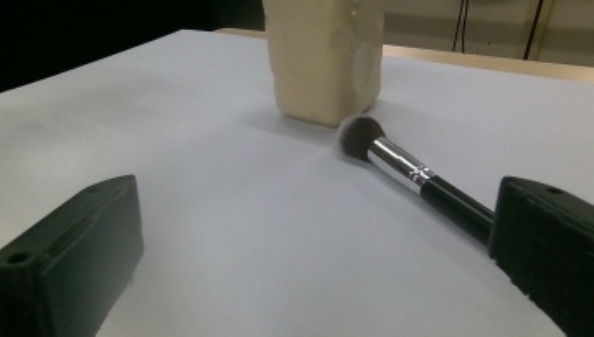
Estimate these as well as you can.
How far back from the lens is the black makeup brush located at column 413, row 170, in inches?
approx. 9.1 in
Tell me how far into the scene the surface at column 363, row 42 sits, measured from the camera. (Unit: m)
approx. 0.280 m
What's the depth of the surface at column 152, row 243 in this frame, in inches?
approx. 8.7 in
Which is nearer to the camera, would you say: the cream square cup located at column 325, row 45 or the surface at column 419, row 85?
the cream square cup located at column 325, row 45
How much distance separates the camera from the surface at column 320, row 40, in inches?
approx. 10.5 in
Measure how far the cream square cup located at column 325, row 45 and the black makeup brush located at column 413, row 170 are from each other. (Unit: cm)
approx. 11.3 cm
